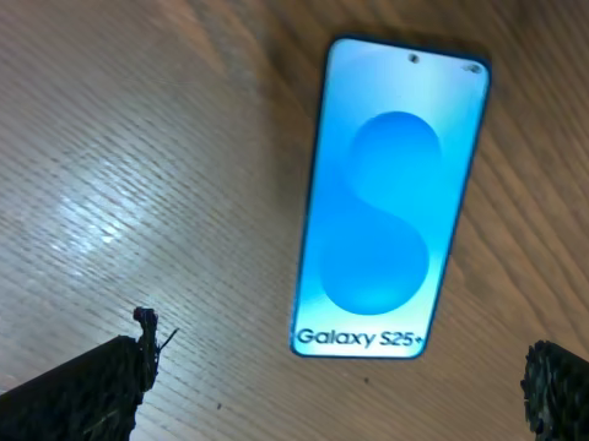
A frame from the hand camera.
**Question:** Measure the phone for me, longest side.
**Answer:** 15.4 cm

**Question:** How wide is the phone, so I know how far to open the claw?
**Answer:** 7.4 cm

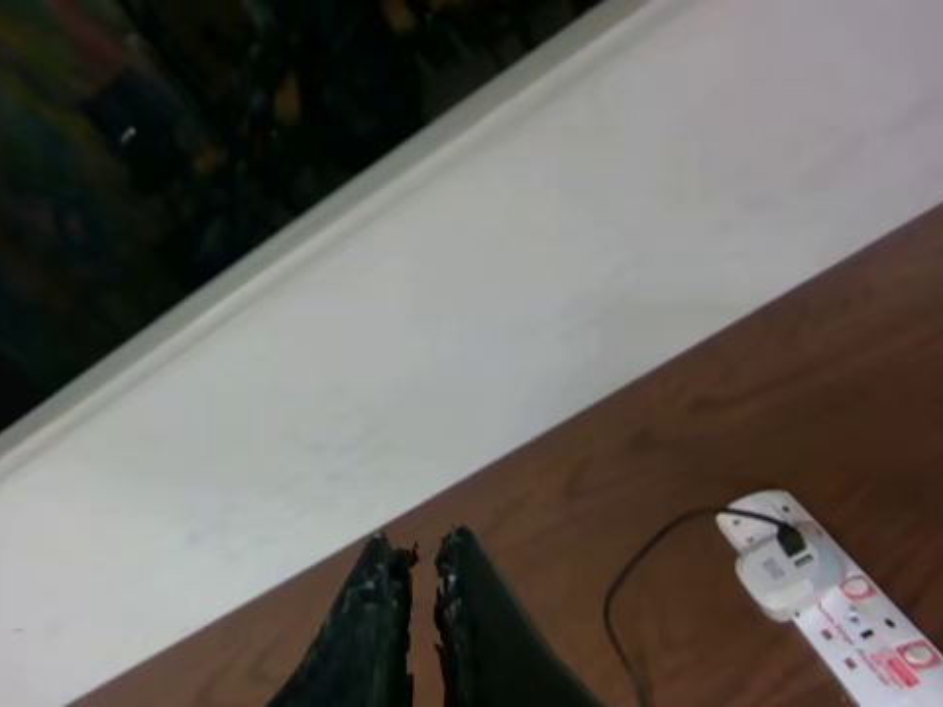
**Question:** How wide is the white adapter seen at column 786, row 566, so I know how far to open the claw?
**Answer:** 7.2 cm

